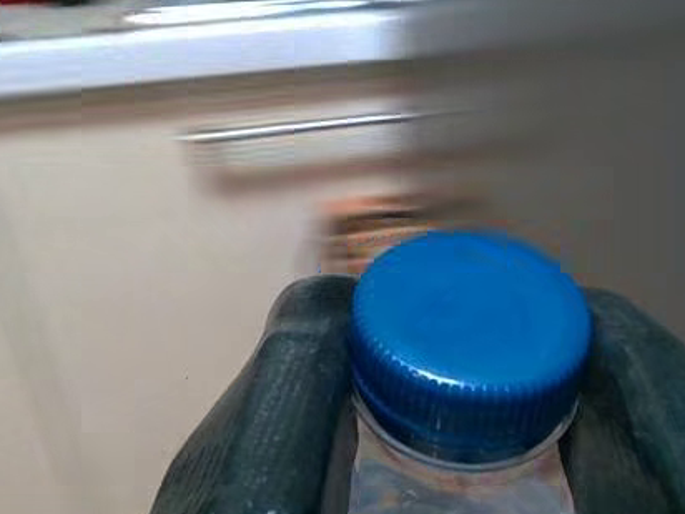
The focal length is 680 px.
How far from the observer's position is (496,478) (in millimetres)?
79

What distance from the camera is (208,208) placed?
25.22 inches

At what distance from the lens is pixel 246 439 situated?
2.50 inches

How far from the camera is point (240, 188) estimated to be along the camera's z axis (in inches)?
25.05

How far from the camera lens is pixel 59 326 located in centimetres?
67.6

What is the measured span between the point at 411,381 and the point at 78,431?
0.734 m

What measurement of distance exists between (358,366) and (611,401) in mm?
28

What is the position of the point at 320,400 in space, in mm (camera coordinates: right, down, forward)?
(-2, 14, 68)

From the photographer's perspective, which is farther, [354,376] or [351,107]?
[351,107]

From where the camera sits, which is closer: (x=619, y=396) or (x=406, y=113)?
(x=619, y=396)

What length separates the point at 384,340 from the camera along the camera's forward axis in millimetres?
75

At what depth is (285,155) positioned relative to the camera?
62.8 cm

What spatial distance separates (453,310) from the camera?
0.258 ft

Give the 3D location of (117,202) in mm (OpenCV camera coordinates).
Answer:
(-201, -50, 630)

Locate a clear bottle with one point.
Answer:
(471, 348)

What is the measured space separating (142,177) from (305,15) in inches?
8.04

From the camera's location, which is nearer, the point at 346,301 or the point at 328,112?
the point at 346,301

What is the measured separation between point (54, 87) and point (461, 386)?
59.2 cm
